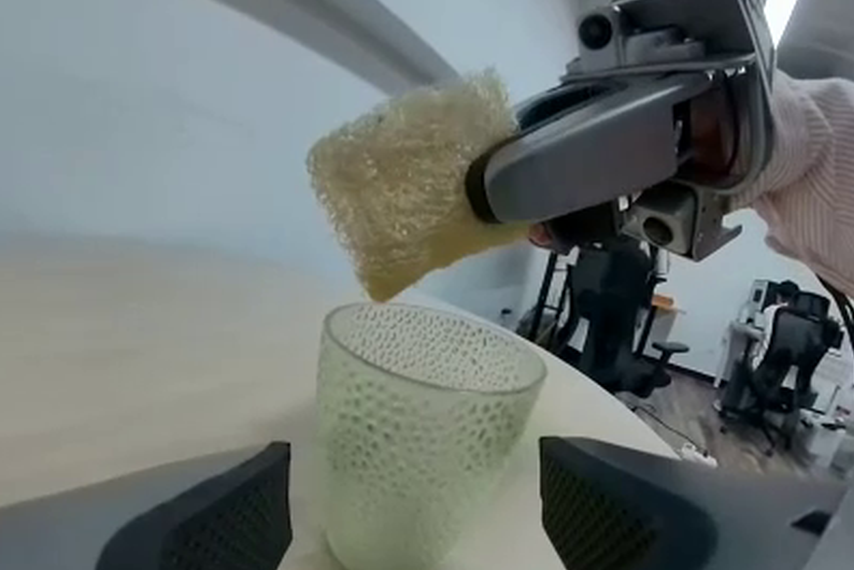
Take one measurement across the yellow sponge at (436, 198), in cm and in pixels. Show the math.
True size: about 5.7 cm
Edge pixels: (391, 100), (464, 256)
Size in pixels = sqrt((464 - 391)^2 + (256 - 100)^2) = 172 px
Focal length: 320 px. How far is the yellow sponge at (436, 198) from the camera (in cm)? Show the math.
Depth = focal length * true size / size in pixels = 320 * 5.7 / 172 = 10.6 cm
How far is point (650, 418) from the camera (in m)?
1.794
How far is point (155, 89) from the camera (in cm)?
48.9
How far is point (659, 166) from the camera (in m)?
0.091
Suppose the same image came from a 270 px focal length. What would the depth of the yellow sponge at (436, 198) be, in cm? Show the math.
Depth = focal length * true size / size in pixels = 270 * 5.7 / 172 = 8.9 cm
